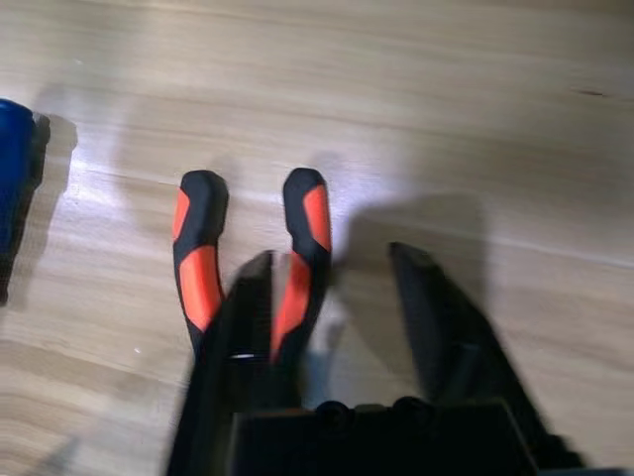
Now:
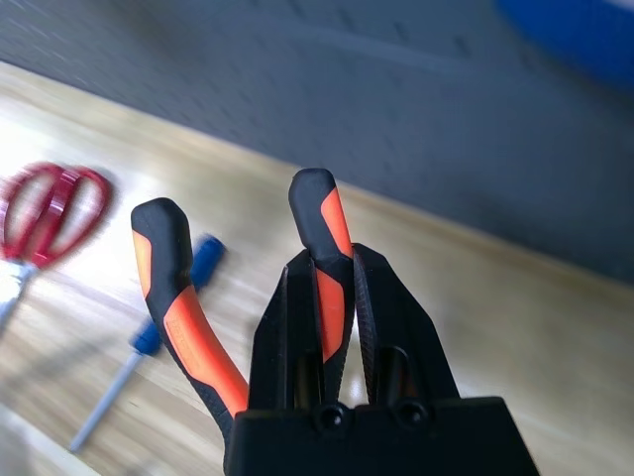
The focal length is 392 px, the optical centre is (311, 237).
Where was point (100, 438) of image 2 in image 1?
out of view
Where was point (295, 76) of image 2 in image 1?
out of view
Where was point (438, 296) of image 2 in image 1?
[403, 89]
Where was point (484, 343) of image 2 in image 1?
[491, 146]
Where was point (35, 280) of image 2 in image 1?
out of view
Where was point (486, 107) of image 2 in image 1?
out of view
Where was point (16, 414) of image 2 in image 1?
out of view
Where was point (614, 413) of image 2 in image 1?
out of view
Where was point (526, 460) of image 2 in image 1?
on the gripper
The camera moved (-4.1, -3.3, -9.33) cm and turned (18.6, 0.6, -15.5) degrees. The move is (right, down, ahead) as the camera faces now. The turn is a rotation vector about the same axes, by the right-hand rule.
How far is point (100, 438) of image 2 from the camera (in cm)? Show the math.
Same point in image 1: out of view, so can't triangulate
Depth by eye ≈ 22.7 cm
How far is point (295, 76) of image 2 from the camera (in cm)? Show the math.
Same point in image 1: out of view, so can't triangulate
Depth by eye ≈ 19.8 cm
